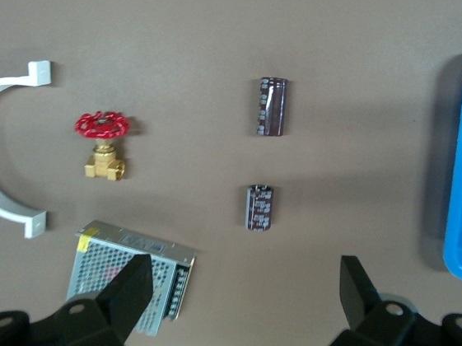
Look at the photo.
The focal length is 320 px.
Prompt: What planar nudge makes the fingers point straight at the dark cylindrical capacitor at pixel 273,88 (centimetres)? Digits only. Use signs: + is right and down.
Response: (1.8, -11.3)

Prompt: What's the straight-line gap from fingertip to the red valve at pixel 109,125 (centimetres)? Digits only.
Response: 24.3

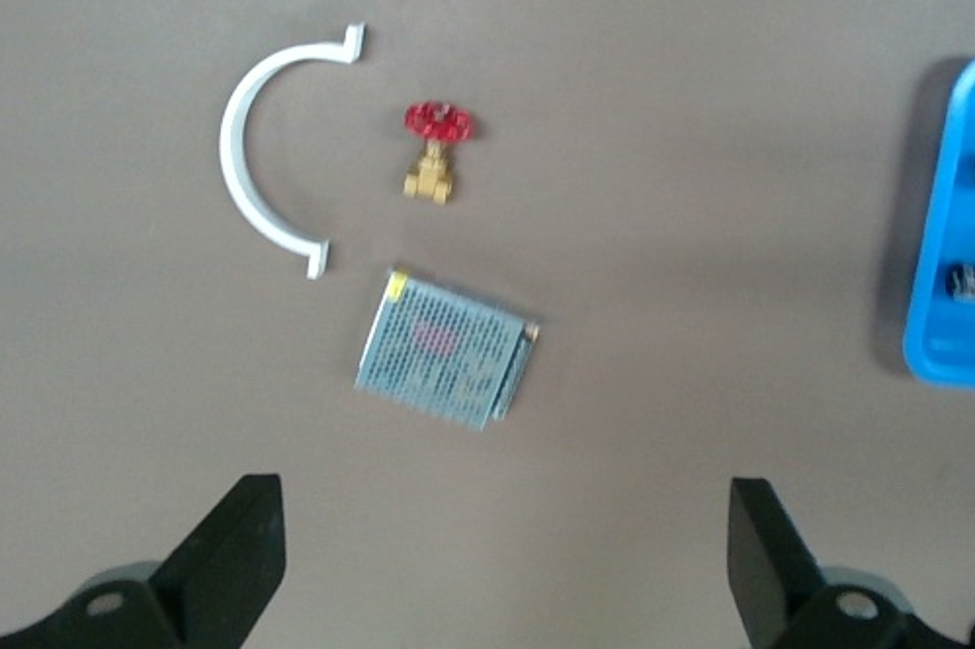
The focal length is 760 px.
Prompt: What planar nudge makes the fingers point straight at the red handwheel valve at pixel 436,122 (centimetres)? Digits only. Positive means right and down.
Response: (-7.7, -10.9)

